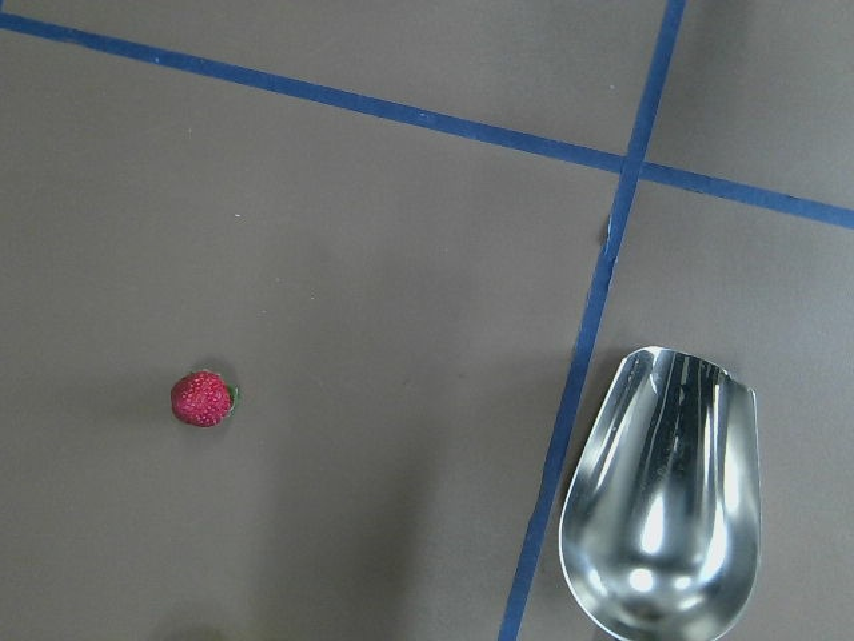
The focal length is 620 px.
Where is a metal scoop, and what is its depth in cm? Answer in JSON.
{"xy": [661, 506], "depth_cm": 32.5}
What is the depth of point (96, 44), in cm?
37.5
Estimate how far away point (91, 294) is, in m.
0.371
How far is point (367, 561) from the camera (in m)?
0.353
